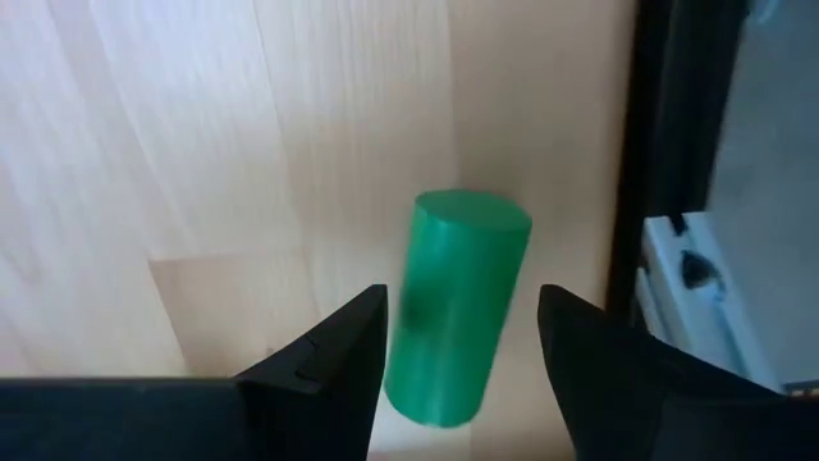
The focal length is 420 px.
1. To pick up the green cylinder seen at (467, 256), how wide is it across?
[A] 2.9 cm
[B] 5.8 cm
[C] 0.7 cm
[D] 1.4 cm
[A]
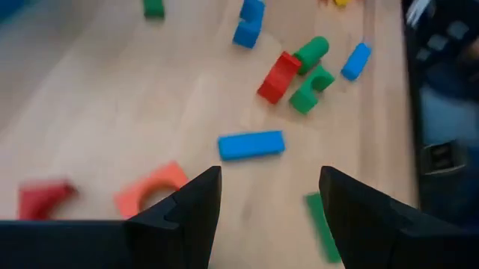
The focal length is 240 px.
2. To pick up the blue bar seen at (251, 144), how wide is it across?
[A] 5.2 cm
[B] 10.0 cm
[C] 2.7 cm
[C]
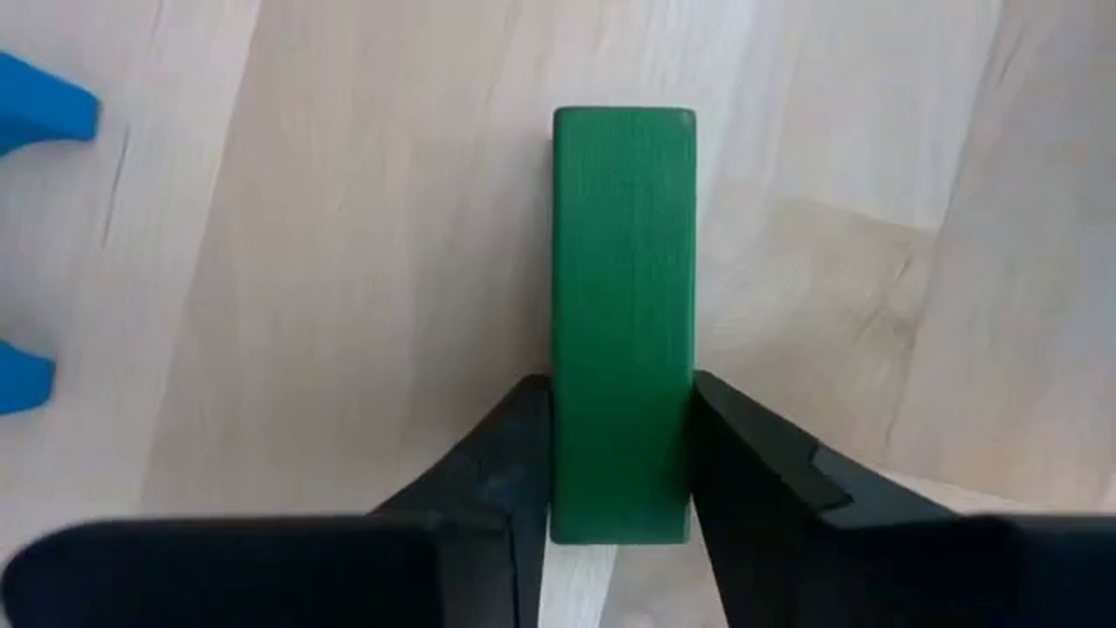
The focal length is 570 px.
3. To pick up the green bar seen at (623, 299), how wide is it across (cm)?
2.3 cm
